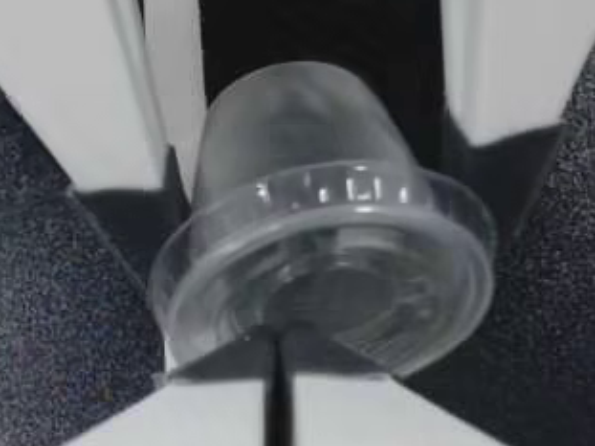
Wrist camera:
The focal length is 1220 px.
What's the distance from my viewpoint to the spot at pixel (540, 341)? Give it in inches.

7.3in

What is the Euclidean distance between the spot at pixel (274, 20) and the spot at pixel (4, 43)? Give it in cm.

8.8cm

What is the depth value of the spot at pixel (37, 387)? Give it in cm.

18.3cm

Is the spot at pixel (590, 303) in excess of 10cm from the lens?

Yes

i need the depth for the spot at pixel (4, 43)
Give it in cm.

11.6cm

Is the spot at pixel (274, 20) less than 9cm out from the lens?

No

